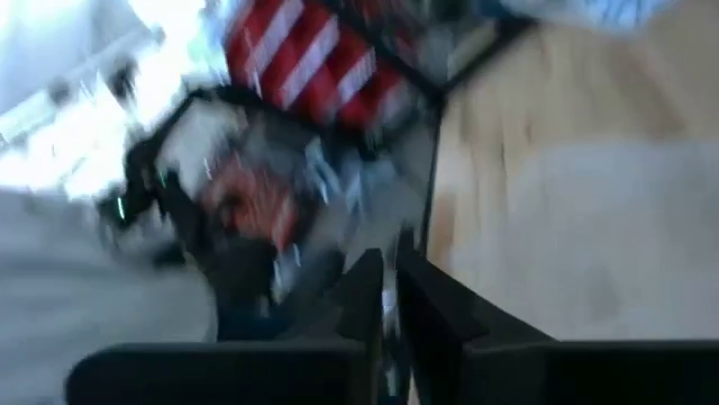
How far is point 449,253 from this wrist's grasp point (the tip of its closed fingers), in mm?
372

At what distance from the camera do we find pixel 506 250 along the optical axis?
0.39 meters

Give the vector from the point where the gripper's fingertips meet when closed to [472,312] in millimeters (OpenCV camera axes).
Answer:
(11, 1, -42)

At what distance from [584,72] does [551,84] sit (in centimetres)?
4.5

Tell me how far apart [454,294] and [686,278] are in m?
0.26

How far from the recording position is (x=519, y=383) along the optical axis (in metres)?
0.04

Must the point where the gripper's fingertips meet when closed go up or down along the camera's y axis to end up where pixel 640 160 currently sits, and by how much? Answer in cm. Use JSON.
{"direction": "up", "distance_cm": 5.7}

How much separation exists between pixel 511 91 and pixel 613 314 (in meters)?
0.38

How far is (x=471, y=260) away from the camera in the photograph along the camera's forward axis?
422 millimetres

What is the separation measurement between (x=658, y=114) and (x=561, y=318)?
206 millimetres

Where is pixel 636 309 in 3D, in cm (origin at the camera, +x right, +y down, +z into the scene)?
(19.9, 7.5, 25.6)

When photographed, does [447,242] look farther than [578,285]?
Yes

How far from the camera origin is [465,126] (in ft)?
1.98

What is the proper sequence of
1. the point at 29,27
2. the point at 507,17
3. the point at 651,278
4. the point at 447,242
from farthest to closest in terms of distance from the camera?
the point at 29,27 > the point at 507,17 > the point at 447,242 > the point at 651,278

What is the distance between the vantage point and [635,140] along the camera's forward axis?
1.083 feet

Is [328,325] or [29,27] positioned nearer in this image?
[328,325]

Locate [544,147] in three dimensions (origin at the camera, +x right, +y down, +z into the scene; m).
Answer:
(0.220, -0.066, 0.424)

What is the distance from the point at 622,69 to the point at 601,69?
0.097 ft

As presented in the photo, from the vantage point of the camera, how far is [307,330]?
0.06 metres

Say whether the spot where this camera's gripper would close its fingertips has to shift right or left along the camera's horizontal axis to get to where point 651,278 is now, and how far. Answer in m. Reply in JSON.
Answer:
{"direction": "right", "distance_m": 0.201}

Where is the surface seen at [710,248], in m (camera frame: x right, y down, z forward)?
(0.236, 0.029, 0.241)

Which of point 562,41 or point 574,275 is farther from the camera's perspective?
point 562,41

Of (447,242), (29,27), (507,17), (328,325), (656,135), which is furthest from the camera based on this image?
(29,27)

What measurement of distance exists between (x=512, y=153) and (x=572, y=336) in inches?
9.94

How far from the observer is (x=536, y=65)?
532mm

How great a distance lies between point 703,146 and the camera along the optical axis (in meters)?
0.28

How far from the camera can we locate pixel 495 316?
66 mm
